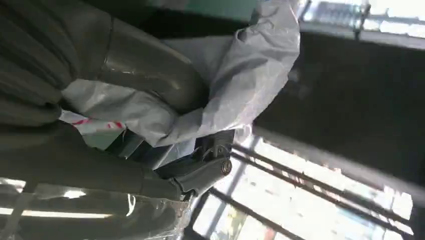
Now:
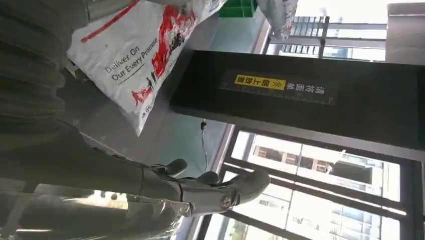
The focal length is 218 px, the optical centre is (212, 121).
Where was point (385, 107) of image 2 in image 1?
[374, 92]
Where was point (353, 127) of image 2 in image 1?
[319, 116]
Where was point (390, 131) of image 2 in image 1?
[371, 128]
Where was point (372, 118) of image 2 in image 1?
[350, 106]
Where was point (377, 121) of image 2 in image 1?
[355, 111]
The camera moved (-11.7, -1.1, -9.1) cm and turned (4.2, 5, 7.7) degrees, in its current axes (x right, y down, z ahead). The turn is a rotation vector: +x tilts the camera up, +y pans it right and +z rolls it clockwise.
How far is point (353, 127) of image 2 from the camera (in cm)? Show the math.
Same point in image 1: (319, 116)
Lens distortion: small
Without the rotation = (319, 116) rotated by (-4.2, -5, -7.7) degrees = (296, 119)
Parallax in x = 296 - 353 = -57 px
Pixels from centre = 296 - 212 = 84 px
Depth = (focal length × move right - pixels from centre × move ahead) / parallax = (218 × (-11.7) - 84 × (-9.1)) / (-57) = (-2550.6 - (-764.4)) / (-57) = -1786.2 / (-57) = 31.3 cm
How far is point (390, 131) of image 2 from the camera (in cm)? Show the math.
Same point in image 1: (371, 128)
Lens distortion: small
Without the rotation = (371, 128) rotated by (-4.2, -5, -7.7) degrees = (344, 124)
Parallax in x = 344 - 390 = -46 px
Pixels from centre = 344 - 212 = 132 px
Depth = (focal length × move right - pixels from centre × move ahead) / parallax = (218 × (-11.7) - 132 × (-9.1)) / (-46) = (-2550.6 - (-1201.2)) / (-46) = -1349.4 / (-46) = 29.3 cm
